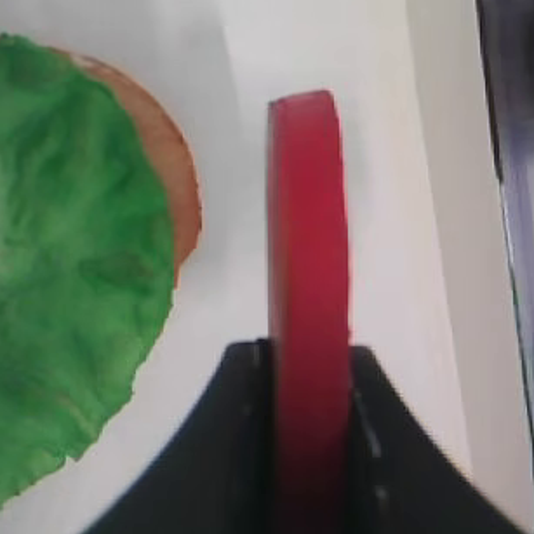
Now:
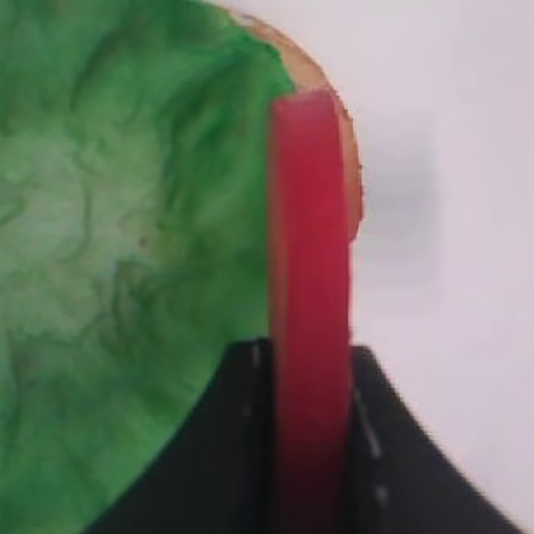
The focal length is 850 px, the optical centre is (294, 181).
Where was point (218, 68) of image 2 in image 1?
[56, 104]
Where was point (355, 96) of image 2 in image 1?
[198, 122]
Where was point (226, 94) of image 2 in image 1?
[65, 126]
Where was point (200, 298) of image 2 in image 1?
[49, 303]
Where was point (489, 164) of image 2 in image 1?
hidden
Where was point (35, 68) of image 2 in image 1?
out of view
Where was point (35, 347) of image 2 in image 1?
out of view
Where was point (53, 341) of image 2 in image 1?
out of view
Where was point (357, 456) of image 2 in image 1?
on the gripper
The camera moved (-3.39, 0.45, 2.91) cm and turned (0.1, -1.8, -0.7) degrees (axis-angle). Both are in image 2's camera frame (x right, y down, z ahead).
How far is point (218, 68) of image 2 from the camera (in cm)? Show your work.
Same point in image 1: (56, 104)
Lens distortion: small
Without the rotation = (56, 104) rotated by (-0.1, 1.8, 0.7) degrees = (86, 103)
Disparity in x = 86 - 218 = -132 px
Pixels from centre = 86 - 294 = -208 px
Depth = (focal length × move right - pixels from centre × move ahead) / disparity = (850 × (-3.39) - (-208) × 2.91) / (-132) = (-2881.5 - (-605.28)) / (-132) = -2276.22 / (-132) = 17.2 cm
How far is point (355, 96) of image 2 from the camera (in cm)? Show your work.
Same point in image 1: (198, 122)
Lens distortion: small
Without the rotation = (198, 122) rotated by (-0.1, 1.8, 0.7) degrees = (226, 123)
Disparity in x = 226 - 355 = -129 px
Pixels from centre = 226 - 294 = -68 px
Depth = (focal length × move right - pixels from centre × move ahead) / disparity = (850 × (-3.39) - (-68) × 2.91) / (-129) = (-2881.5 - (-197.88)) / (-129) = -2683.62 / (-129) = 20.8 cm
